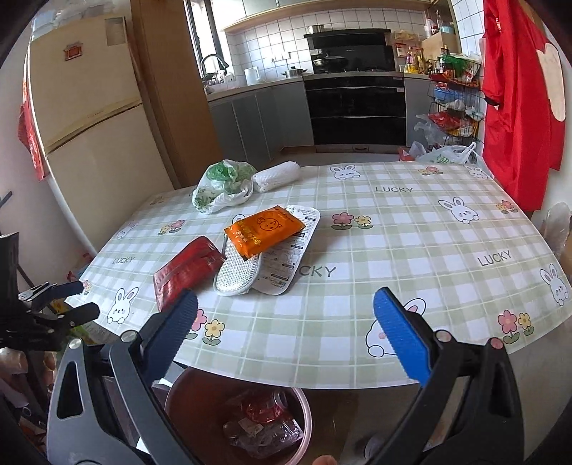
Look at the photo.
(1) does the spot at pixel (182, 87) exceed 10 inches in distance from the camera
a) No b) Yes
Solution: b
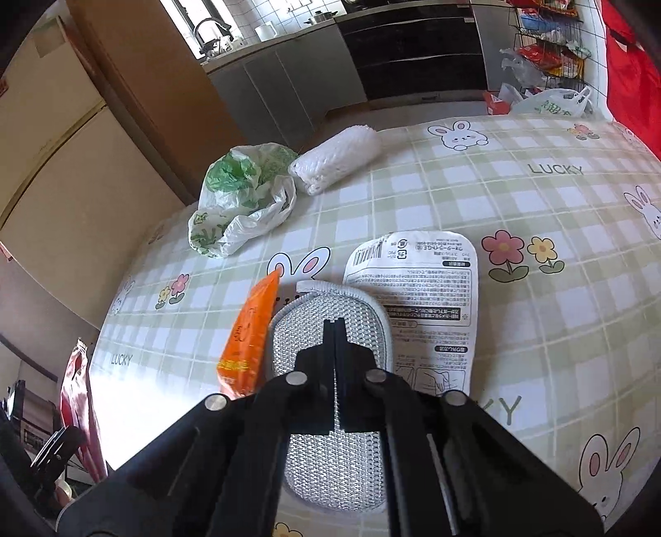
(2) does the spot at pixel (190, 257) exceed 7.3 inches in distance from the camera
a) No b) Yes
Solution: b
